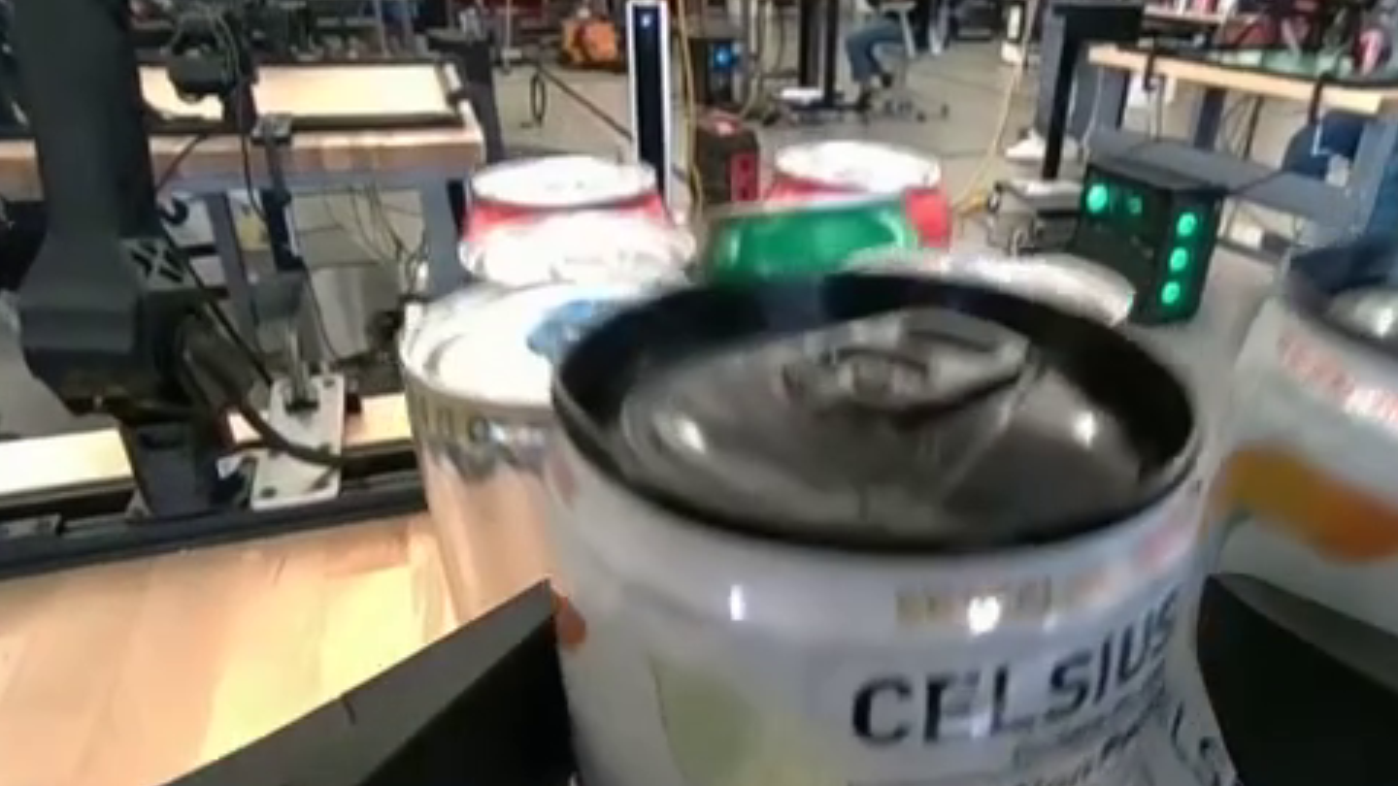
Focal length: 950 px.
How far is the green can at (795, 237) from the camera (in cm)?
25.3
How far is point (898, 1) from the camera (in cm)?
543.6
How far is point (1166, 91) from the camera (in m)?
3.716
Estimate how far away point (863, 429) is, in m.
0.084
